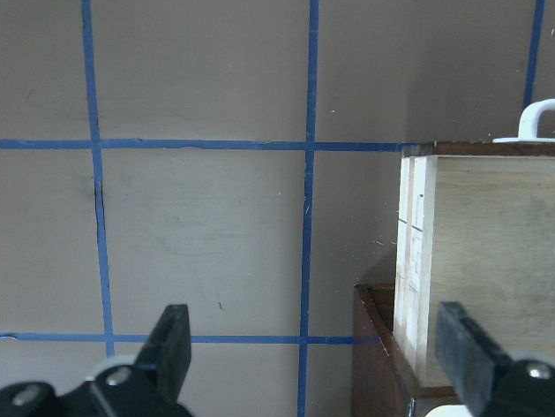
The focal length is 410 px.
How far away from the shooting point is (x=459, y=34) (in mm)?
436

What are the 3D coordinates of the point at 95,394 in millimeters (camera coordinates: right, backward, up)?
(-41, -93, -42)

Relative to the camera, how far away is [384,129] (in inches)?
17.95

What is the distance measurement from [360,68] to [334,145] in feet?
0.282

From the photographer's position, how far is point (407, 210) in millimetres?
345

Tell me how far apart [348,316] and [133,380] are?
1.405ft

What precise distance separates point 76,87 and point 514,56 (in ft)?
1.559

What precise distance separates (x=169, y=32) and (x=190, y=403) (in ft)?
1.444

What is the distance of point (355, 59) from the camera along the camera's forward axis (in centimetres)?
44.2

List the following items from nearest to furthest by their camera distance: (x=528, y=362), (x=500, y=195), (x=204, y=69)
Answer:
(x=528, y=362)
(x=500, y=195)
(x=204, y=69)

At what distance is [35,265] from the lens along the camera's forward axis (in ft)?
1.600

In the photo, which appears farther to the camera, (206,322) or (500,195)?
(206,322)

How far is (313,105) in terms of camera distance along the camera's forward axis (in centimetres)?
45.1

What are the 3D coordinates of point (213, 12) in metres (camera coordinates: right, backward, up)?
(-0.067, -0.433, 0.205)

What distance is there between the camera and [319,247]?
48.2 centimetres

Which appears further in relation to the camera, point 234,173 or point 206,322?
point 206,322

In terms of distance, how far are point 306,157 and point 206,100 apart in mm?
126

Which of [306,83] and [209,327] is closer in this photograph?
[306,83]

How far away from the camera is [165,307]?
49.7cm

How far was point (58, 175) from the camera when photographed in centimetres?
46.7

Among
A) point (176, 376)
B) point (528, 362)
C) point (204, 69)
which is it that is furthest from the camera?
point (204, 69)

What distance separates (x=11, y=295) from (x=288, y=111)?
393mm

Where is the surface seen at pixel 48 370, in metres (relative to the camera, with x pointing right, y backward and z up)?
(-0.285, -0.514, -0.201)
